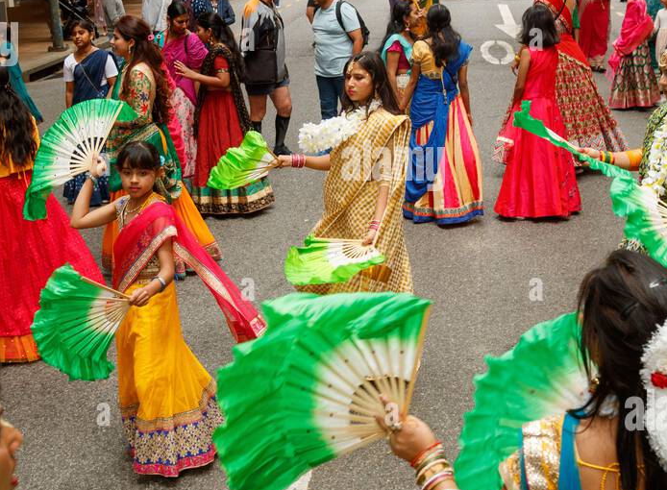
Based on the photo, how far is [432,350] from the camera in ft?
19.5

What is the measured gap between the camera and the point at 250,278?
7434mm

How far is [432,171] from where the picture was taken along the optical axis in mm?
8478

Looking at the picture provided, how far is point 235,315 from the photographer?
480cm

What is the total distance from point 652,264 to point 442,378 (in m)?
3.47

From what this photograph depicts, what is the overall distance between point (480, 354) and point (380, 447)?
1.17 meters

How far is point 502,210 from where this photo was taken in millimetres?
8473

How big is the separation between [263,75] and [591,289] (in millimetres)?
7719

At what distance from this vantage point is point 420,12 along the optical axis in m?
9.01

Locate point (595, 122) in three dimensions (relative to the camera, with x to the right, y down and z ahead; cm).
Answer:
(228, -106, 915)

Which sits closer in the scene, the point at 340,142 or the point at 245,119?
the point at 340,142

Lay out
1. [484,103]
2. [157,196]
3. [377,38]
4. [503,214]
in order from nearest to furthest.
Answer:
[157,196] → [503,214] → [484,103] → [377,38]

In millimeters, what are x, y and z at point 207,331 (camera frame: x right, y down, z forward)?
(-747, 515, 6423)

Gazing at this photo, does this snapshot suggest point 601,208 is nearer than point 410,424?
No

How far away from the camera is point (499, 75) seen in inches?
613

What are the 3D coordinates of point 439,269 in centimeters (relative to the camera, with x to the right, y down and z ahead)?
(73, 17, 736)

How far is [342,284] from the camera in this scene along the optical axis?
5085 millimetres

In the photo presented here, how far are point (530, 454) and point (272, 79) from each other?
781cm

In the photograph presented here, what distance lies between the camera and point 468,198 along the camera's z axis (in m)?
8.39

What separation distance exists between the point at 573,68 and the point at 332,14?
2.22m

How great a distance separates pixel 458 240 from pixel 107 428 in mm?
3554

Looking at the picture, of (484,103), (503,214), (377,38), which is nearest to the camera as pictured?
(503,214)

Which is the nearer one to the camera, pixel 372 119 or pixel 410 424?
pixel 410 424
